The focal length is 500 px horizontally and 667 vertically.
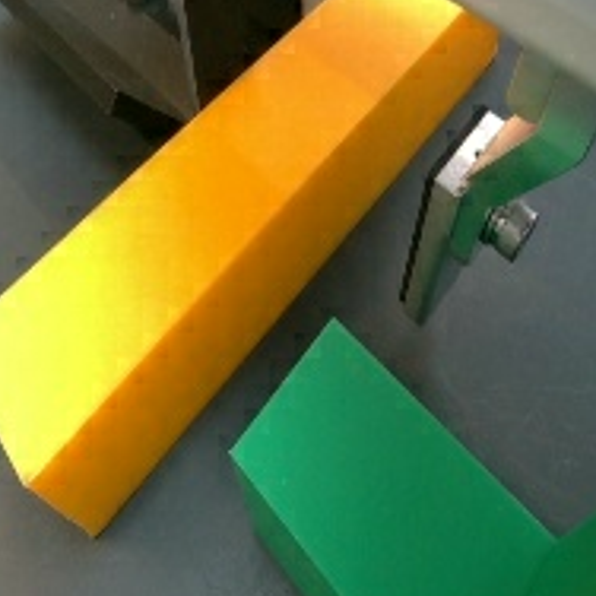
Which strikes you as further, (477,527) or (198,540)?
(198,540)

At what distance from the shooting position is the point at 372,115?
5.63 inches

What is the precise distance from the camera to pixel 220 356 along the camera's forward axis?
0.138 meters

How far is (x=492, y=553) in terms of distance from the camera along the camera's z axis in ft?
0.274

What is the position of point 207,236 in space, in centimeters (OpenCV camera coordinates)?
(-2.3, -1.2, 12.4)

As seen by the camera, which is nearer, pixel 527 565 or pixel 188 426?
pixel 527 565

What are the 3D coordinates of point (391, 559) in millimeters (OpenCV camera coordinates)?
(16, 33, 84)

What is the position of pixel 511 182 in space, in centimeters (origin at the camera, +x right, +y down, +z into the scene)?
(3.9, -1.6, 9.1)

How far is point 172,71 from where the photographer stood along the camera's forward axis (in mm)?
197

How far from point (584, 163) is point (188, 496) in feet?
0.523

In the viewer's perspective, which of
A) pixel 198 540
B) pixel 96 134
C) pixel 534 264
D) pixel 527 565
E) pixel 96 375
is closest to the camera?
pixel 527 565

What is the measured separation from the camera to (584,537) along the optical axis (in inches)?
2.71

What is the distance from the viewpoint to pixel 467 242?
106 millimetres

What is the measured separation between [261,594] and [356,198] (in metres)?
0.091

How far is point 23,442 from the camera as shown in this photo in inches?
4.07

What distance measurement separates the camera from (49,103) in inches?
8.01

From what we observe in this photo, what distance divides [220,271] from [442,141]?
0.105 m

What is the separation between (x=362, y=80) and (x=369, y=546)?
0.101m

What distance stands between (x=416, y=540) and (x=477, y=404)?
0.216 feet

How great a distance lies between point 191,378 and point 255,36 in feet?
0.403

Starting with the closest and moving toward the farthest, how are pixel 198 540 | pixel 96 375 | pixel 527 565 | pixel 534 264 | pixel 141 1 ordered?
pixel 527 565, pixel 96 375, pixel 198 540, pixel 534 264, pixel 141 1

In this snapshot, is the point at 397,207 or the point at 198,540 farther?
the point at 397,207

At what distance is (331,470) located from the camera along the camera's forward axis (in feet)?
0.296
